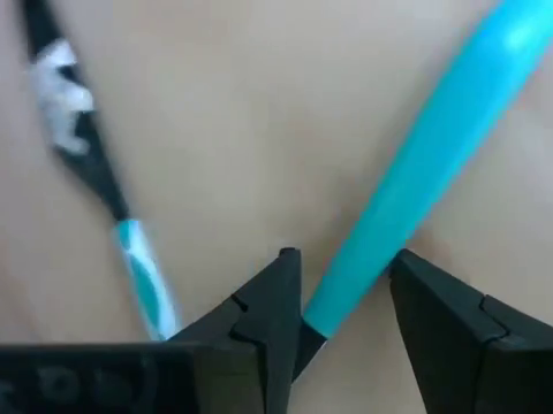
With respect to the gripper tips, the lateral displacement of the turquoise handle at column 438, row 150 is 2.0 centimeters to the right.
